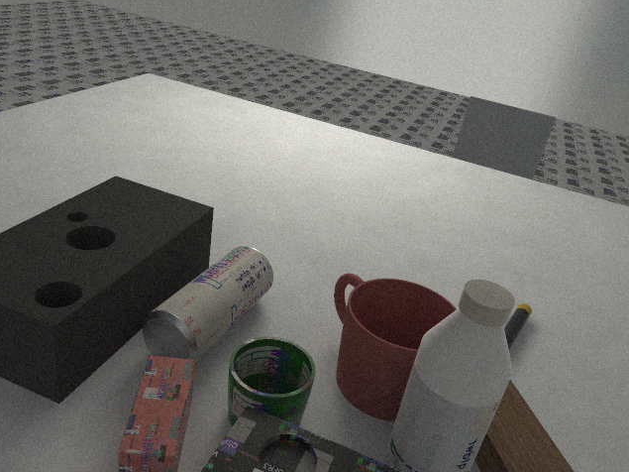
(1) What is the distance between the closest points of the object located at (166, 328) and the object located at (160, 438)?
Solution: 20 mm
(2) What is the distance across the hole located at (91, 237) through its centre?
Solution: 40 mm
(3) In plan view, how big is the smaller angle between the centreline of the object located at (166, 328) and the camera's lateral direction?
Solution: 65°
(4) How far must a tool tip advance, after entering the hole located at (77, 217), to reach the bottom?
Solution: 9 mm
